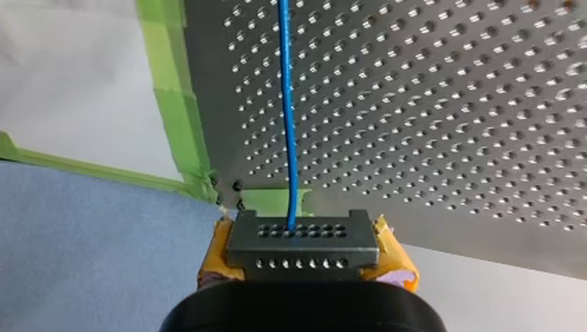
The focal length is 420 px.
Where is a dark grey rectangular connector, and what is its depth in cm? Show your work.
Location: (323, 252)
Edge pixels: (227, 245), (377, 245)
Size in pixels = 377 − 227 = 150 px
Actual size ≈ 4.1 cm
Depth = focal length × actual size / size in pixels = 420 × 4.1 / 150 = 11.5 cm
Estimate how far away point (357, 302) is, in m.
0.079
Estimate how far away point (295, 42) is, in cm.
32.6
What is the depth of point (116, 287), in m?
0.645
